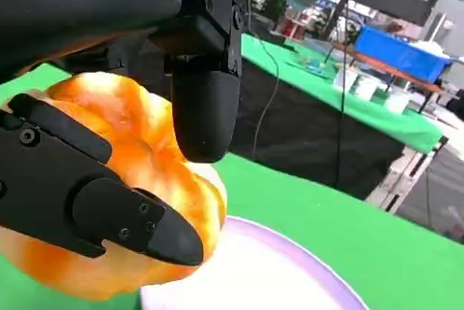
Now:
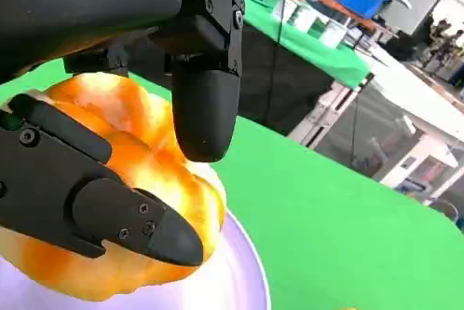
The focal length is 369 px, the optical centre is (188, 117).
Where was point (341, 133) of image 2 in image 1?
[415, 205]
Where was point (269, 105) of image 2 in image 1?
[338, 173]
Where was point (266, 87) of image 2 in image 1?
[333, 156]
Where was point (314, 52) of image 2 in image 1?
[380, 119]
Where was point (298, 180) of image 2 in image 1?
[393, 247]
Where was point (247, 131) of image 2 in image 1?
[330, 198]
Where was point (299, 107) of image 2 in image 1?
[370, 175]
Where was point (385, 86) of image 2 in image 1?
[459, 149]
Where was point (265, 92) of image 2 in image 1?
[332, 161]
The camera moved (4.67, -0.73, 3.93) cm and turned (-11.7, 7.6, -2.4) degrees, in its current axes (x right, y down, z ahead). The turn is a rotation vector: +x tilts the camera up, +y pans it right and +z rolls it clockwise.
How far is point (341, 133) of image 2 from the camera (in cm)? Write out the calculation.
Same point in image 1: (415, 205)
Lens distortion: small
Corrected for the turn = (415, 205) rotated by (11.7, -7.6, 2.4) degrees = (345, 132)
Shift in x = 345 − 341 = 4 px, too small to triangulate
Depth by eye ≈ 271.4 cm
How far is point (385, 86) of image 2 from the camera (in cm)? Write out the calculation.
Same point in image 1: (459, 149)
Lens distortion: too large to triangulate
Depth by eye ≈ 107.4 cm
